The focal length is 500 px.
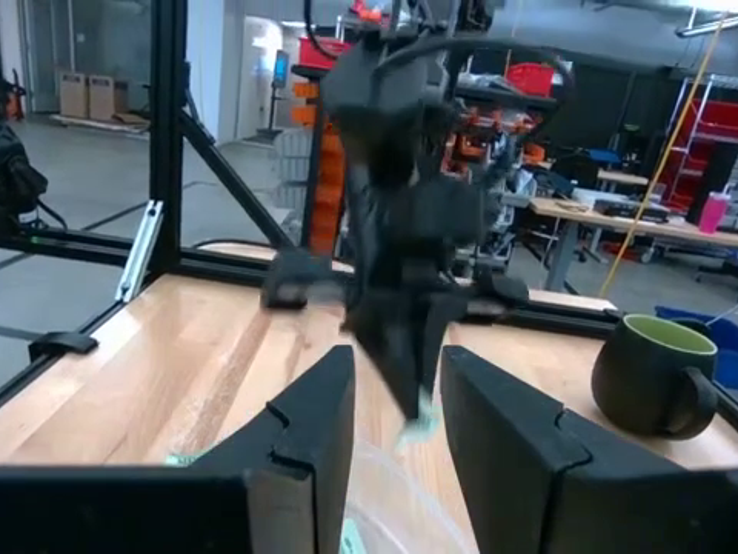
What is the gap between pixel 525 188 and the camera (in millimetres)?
2226

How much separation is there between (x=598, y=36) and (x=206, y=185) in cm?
374.4

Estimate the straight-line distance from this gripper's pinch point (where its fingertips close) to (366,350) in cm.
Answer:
22.3

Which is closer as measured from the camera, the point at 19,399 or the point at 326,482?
the point at 326,482

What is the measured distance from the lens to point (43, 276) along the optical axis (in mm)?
2564

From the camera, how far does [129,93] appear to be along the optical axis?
5.387m

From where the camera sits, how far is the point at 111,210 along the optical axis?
133.11 inches

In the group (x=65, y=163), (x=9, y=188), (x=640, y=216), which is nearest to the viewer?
(x=9, y=188)

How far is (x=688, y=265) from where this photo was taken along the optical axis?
4.347 metres

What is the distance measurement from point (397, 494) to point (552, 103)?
2.083 metres

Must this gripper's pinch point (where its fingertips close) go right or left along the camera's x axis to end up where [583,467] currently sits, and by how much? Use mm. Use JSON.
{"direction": "right", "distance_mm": 19}

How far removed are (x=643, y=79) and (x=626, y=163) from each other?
2.693 ft

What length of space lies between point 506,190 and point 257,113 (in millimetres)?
3928

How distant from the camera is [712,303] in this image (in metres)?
3.435

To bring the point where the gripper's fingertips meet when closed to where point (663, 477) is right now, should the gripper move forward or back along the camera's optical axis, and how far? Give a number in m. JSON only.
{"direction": "back", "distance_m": 0.066}

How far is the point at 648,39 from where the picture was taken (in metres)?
4.547

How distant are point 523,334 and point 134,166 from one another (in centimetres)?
483.8

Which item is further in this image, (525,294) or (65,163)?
(65,163)

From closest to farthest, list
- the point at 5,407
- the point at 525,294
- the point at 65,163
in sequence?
the point at 525,294, the point at 5,407, the point at 65,163

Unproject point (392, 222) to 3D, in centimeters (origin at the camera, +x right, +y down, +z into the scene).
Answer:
(1.5, -3.5, 31.7)

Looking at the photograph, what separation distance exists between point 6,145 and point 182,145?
0.859 feet

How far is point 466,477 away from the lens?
0.090 m

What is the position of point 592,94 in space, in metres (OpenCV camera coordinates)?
(1.916, -1.565, 4.339)

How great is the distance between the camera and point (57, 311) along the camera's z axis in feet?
7.361

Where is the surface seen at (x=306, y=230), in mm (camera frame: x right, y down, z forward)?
(-336, -250, 2652)

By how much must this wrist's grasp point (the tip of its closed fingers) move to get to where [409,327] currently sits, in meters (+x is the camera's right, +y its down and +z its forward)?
(0.020, 0.012, 0.203)

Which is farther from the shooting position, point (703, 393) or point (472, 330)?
point (472, 330)
